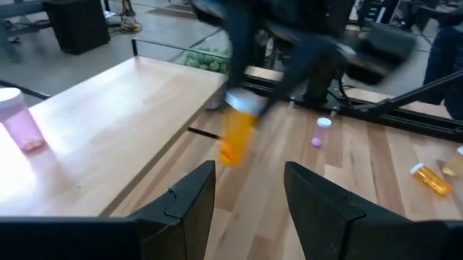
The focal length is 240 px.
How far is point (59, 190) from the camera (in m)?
0.204
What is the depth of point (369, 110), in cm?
57.2
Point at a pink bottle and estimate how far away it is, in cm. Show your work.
Pixel: (323, 122)
Endpoints: (313, 145), (326, 117)
Apparent span = sqrt((326 - 313)**2 + (145 - 117)**2) = 31 px
Actual span ~ 6.6 cm
Depth = focal length * actual span / apparent span = 240 * 6.6 / 31 = 51.1 cm
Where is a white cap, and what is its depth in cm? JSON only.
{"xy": [11, 97], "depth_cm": 20.7}
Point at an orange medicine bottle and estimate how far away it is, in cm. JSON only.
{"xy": [422, 172], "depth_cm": 43.2}
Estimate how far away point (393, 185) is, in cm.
42.4
